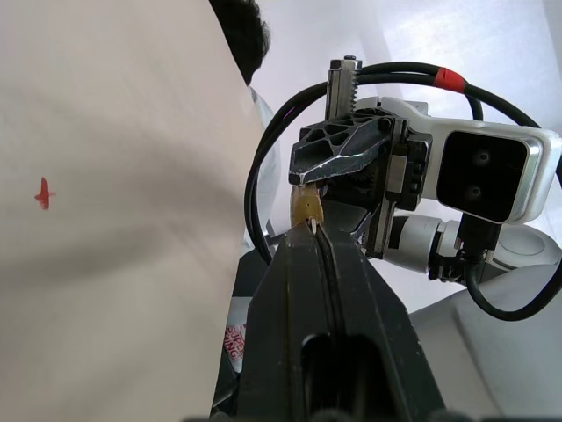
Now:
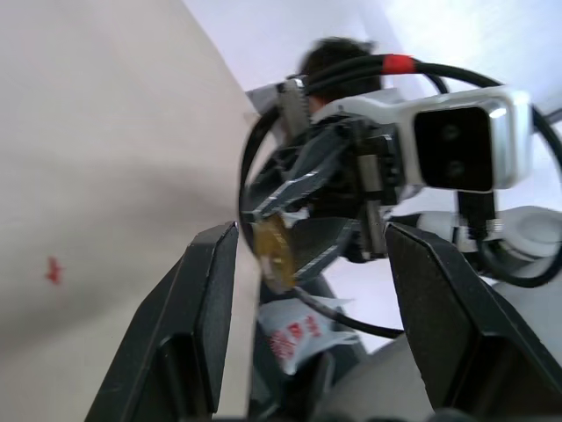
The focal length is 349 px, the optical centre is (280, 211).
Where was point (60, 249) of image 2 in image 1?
[55, 175]
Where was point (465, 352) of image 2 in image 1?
on the gripper
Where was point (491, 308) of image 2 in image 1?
on the gripper
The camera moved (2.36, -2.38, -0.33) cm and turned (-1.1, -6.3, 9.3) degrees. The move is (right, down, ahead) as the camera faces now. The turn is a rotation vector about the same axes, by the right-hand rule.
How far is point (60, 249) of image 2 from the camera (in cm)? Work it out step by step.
Same point in image 1: (55, 175)
Lens distortion: small
With the camera's turn undone = (55, 175) rotated by (1.1, 6.3, -9.3) degrees = (102, 202)
Disparity in y = 202 − 249 = -47 px
Pixels from centre = 202 − 211 = -9 px
Depth = (focal length × move down − pixels from centre × move ahead) / disparity = (349 × (-2.38) − (-9) × (-0.33)) / (-47) = (-830.62 − 2.97) / (-47) = -833.59 / (-47) = 17.7 cm
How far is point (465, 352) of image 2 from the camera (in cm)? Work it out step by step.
Same point in image 1: it moves with the camera, so can't triangulate
Depth by eye ≈ 6.3 cm
